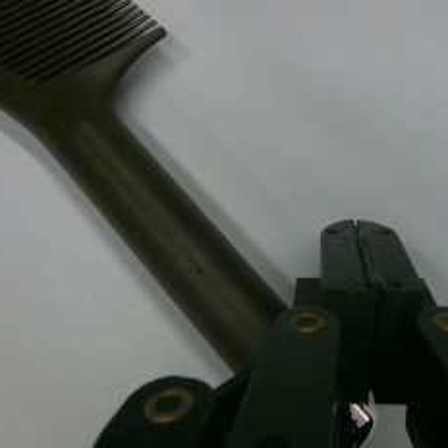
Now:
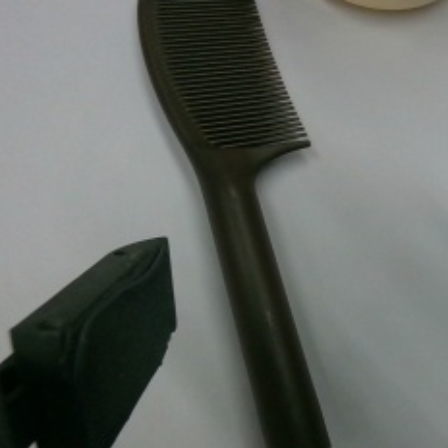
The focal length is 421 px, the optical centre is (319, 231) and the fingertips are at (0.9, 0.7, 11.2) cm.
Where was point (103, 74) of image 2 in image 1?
out of view
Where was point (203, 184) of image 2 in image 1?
[41, 136]
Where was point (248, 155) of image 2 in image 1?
[86, 78]
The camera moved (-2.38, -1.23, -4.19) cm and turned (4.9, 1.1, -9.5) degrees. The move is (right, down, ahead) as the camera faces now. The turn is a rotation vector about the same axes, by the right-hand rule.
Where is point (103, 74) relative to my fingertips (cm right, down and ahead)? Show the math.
Match in image 1: out of view, so can't triangulate
Depth ≈ 16.7 cm
Right of the camera ≈ -8.7 cm
Down from the camera ≈ -6.3 cm
From the fingertips = (right, down, depth) − fingertips = (-8.7, -6.3, 16.7) − (0.9, 0.7, 11.2) = (-9.6, -7.0, 5.5) cm
Between the fingers? no
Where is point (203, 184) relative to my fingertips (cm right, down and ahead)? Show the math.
Match in image 1: (41, 136)
Lens distortion: small
With the camera's turn undone = (41, 136) rotated by (-4.9, -1.1, 9.5) degrees = (52, 128)
Disparity in x = 52 − 203 = -151 px
Pixels from centre = 52 − 319 = -267 px
Depth = (focal length × move right − pixels from centre × move ahead) / disparity = (421 × (-2.38) − (-267) × (-4.19)) / (-151) = (-1001.98 − 1118.73) / (-151) = -2120.71 / (-151) = 14.0 cm
Right of the camera = (x − centre x) × depth / focal length = (203 − 319) × 14.0 / 421 = -3.9 cm
Down from the camera = (y − centre y) × depth / focal length = (184 − 231) × 14.0 / 421 = -1.6 cm
From the fingertips = (right, down, depth) − fingertips = (-3.9, -1.6, 14.0) − (0.9, 0.7, 11.2) = (-4.8, -2.3, 2.8) cm
Between the fingers? no
